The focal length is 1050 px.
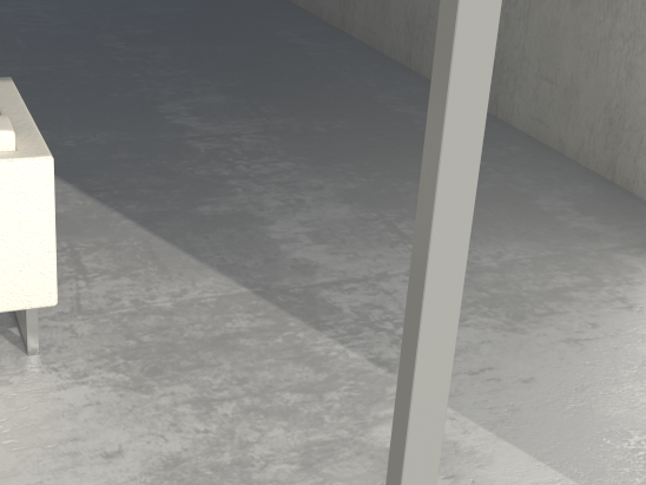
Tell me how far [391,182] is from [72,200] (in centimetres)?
133

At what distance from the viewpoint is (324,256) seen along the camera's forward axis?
3.72 metres

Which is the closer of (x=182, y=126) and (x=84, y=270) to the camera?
(x=84, y=270)

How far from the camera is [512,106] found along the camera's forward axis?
5.37 m

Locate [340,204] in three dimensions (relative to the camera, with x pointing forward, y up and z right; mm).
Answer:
(4188, 152, 69)

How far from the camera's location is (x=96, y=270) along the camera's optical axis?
3485 mm

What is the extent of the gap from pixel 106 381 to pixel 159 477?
0.45 metres

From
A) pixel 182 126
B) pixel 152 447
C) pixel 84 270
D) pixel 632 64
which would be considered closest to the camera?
pixel 152 447

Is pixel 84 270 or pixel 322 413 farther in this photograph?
pixel 84 270

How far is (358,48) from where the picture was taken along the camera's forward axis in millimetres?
6725

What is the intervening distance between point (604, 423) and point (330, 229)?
1.43 metres

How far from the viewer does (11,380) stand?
284 cm

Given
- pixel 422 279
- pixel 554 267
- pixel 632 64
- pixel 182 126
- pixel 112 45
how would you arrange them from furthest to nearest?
pixel 112 45, pixel 182 126, pixel 632 64, pixel 554 267, pixel 422 279

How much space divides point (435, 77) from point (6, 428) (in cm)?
193

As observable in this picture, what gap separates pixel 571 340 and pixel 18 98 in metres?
1.86

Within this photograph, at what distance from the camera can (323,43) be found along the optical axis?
6.81m

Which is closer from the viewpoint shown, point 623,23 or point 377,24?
point 623,23

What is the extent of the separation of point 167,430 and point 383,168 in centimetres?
222

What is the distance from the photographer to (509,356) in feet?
10.3

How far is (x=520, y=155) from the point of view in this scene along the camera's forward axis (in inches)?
195

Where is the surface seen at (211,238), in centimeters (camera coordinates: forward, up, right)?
(379, 1, -40)

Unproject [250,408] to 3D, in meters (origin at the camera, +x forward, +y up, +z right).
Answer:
(2.79, -0.44, -0.19)

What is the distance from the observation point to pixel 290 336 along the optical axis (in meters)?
3.17
